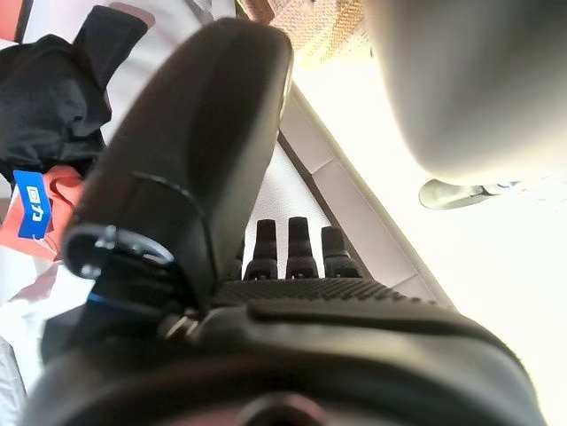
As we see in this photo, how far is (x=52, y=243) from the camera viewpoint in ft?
1.390

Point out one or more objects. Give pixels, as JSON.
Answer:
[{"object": "black garment", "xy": [54, 106]}, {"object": "red garment", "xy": [56, 188]}]

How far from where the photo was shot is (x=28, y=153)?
1.394 ft

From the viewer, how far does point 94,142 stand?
45.3 cm

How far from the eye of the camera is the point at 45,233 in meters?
0.419

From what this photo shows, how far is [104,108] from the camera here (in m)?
0.462

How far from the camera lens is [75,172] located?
438mm

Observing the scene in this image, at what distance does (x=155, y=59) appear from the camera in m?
0.497

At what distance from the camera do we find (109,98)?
47.2 centimetres
